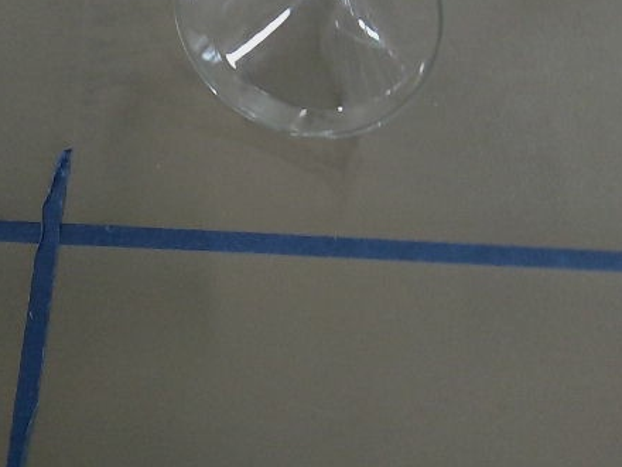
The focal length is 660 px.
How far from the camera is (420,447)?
0.954 ft

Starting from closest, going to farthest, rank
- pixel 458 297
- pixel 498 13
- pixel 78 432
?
pixel 78 432, pixel 458 297, pixel 498 13

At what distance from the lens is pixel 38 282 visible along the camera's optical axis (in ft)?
0.931

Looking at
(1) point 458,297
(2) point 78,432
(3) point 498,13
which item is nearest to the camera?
(2) point 78,432

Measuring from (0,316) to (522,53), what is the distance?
27.8 centimetres

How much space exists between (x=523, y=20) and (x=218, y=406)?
0.791ft

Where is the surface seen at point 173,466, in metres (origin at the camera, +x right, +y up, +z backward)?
(-0.058, -0.098, -0.278)

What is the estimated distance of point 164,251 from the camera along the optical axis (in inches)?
11.55

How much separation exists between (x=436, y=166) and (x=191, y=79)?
124 millimetres

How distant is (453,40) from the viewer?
331 mm

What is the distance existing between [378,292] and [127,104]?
14.6 cm

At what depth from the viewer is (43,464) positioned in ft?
0.892

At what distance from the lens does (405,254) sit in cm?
30.6

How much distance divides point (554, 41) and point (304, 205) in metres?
0.155

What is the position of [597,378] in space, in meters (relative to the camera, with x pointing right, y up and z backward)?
(0.127, -0.064, -0.305)

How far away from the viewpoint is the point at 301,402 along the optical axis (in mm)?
288

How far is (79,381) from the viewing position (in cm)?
27.9

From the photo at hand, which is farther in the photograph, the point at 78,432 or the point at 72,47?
the point at 72,47

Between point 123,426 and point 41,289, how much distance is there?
0.069m

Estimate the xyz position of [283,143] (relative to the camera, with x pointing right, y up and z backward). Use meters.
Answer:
(-0.013, 0.043, -0.310)

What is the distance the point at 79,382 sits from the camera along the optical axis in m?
0.279

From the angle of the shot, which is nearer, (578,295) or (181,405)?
(181,405)
